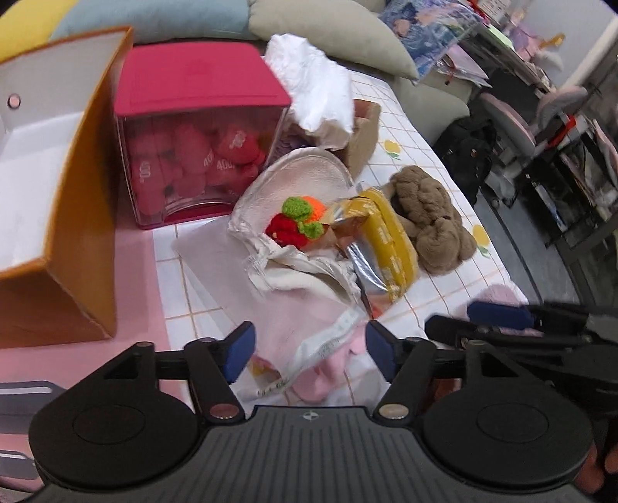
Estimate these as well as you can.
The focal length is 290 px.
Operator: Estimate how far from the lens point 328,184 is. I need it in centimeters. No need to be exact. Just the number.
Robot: 29
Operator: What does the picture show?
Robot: A black gripper is over a table holding crumpled cloths, a packet, a soft brown toy and a couple of boxes, with cushions and a desk area behind.
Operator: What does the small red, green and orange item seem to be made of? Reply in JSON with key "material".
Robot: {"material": "yarn"}
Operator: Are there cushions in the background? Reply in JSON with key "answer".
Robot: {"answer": "yes"}
